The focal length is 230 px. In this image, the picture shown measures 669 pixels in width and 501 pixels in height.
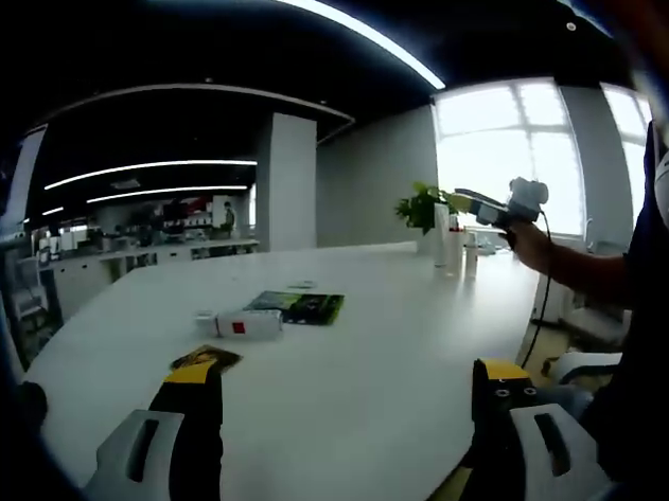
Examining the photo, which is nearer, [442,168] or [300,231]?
[442,168]

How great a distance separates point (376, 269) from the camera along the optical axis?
66.2 centimetres

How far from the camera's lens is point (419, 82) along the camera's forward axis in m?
2.097

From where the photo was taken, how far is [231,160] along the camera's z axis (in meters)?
4.094

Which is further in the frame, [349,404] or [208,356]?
[208,356]

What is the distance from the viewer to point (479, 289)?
41.4 centimetres

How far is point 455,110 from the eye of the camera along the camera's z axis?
6.738ft

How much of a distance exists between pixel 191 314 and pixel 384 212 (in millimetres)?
2904

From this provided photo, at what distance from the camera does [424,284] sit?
48.3 cm

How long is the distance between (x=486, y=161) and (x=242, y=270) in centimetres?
251.2

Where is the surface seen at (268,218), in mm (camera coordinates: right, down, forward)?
(-874, -427, 2895)

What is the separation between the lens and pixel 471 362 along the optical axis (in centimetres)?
17.5

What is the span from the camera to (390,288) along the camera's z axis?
45.9 cm

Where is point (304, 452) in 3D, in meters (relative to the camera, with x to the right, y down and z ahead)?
(-0.020, 0.123, 0.095)

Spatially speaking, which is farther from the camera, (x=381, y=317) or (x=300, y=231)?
(x=300, y=231)

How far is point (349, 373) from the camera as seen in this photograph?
0.185m

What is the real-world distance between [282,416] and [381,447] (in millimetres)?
73

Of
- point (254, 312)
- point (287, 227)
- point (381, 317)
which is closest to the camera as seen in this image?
point (254, 312)

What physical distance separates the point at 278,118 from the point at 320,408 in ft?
11.174

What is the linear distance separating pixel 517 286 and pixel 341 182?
3388 millimetres

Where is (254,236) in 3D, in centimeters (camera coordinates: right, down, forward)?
(-120.4, -21.7, 326.9)

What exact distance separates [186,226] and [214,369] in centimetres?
523.8

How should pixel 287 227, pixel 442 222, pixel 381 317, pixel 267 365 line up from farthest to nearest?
pixel 287 227, pixel 442 222, pixel 381 317, pixel 267 365
